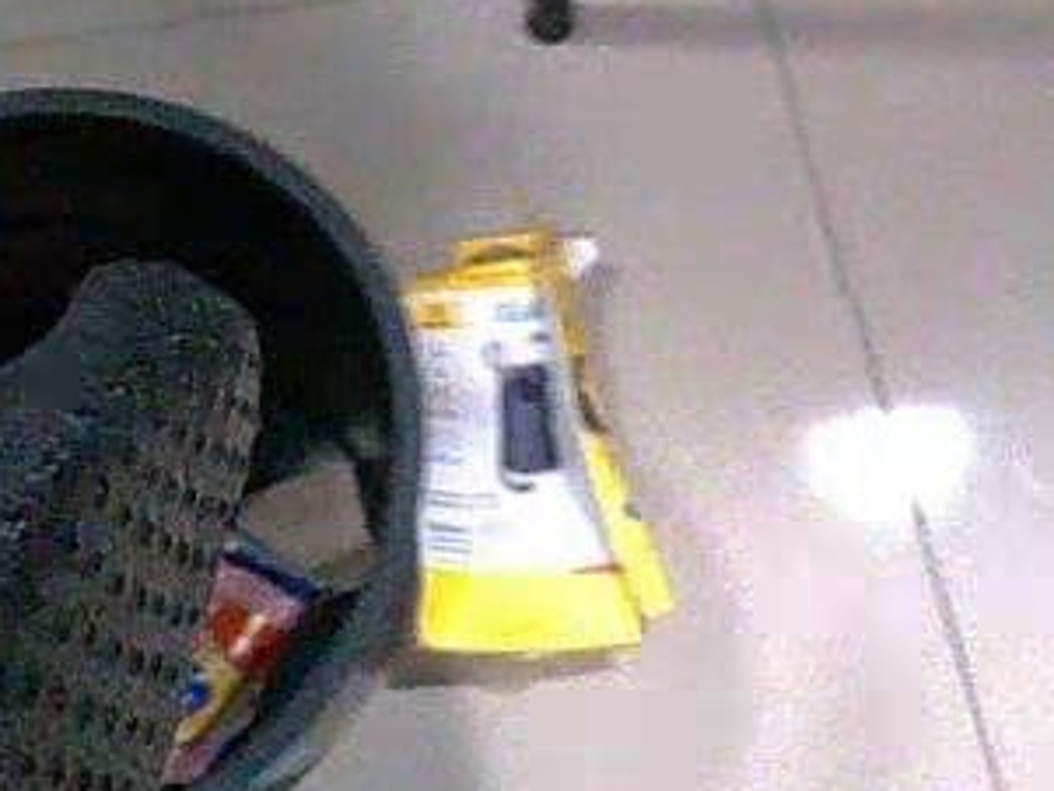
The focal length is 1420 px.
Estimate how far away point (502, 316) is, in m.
0.690
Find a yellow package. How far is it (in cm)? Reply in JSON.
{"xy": [544, 558], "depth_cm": 65.0}
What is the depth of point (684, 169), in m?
0.759
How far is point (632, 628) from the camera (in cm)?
63.3
